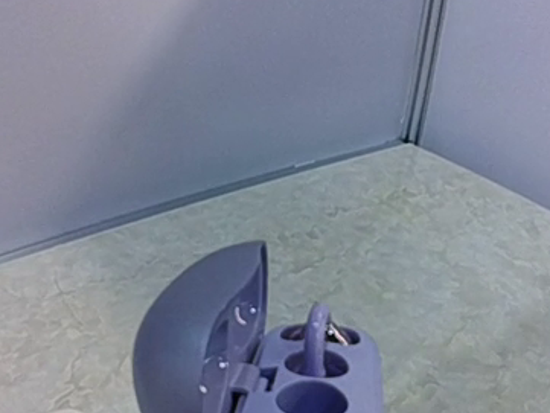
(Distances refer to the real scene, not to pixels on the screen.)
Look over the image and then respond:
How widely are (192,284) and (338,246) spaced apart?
526 mm

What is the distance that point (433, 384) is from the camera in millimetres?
420

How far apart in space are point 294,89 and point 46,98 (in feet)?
1.210

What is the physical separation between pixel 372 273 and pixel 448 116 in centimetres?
50.1

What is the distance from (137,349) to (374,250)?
21.56 inches

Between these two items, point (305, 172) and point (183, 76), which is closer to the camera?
point (183, 76)

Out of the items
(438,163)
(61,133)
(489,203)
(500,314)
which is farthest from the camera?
(438,163)

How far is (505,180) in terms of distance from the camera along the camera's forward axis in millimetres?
874

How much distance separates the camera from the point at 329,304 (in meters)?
0.512

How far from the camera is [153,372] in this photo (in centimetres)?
7.3

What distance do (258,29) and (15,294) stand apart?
0.445 meters

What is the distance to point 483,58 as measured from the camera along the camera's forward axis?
2.785 feet

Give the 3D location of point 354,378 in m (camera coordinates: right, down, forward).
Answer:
(0.015, 0.033, 0.095)

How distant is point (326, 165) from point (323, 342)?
0.728 m

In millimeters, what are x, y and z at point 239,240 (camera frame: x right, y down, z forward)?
(-41, 39, 605)

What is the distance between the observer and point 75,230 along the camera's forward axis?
60.2 cm

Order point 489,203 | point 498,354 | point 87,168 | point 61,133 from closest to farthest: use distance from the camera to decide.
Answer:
point 498,354 < point 61,133 < point 87,168 < point 489,203

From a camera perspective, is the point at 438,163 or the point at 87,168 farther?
the point at 438,163

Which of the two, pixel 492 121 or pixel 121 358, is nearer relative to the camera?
pixel 121 358

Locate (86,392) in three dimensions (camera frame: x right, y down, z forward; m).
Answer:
(-0.155, 0.148, 0.384)

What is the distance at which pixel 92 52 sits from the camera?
0.534m

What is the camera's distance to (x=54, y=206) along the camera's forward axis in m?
0.579

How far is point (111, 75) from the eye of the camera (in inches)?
22.16
